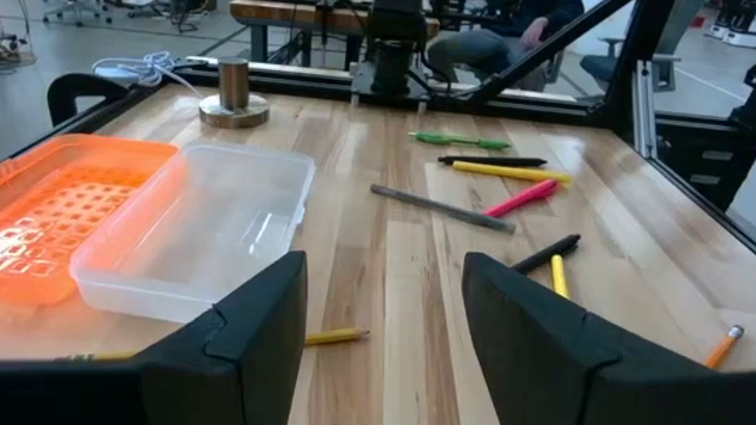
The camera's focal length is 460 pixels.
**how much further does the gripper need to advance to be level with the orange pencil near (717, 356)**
0.159 m

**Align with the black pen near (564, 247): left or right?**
right

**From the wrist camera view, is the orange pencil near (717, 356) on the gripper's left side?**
no

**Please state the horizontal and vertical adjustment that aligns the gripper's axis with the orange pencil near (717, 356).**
right: 0.243 m, then down: 0.154 m

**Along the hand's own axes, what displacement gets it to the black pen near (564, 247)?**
right: 0.182 m, then down: 0.126 m, then forward: 0.273 m

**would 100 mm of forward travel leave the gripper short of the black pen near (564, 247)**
yes

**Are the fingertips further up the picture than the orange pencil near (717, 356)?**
yes

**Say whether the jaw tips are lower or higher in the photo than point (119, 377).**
higher

